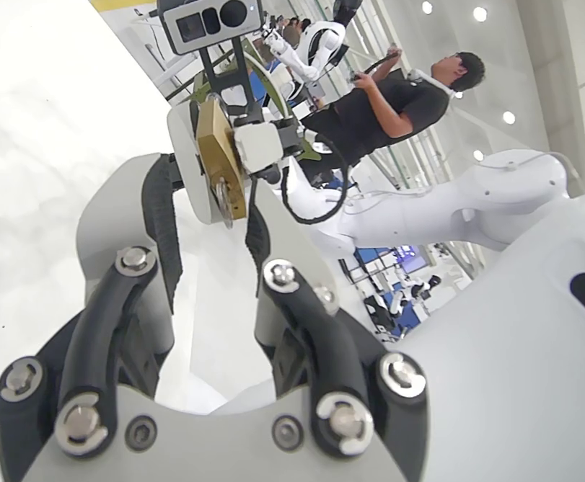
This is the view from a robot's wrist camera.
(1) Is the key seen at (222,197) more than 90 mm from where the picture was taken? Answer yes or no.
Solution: Yes.
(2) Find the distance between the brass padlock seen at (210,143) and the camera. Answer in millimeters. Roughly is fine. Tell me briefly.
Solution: 124 mm from the camera.
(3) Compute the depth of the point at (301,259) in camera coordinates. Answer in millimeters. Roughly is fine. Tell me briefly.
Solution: 98 mm from the camera.
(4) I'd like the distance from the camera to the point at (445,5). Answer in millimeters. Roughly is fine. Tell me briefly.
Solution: Looks like 4616 mm.
